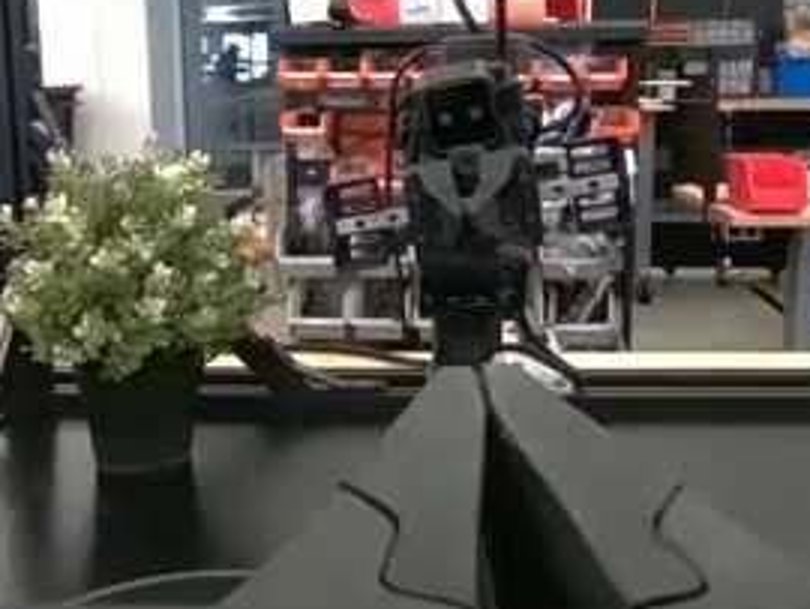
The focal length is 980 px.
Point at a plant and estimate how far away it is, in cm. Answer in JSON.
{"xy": [130, 289], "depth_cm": 56.8}
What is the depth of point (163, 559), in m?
0.524
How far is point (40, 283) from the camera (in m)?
0.577
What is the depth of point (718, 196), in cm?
232.8
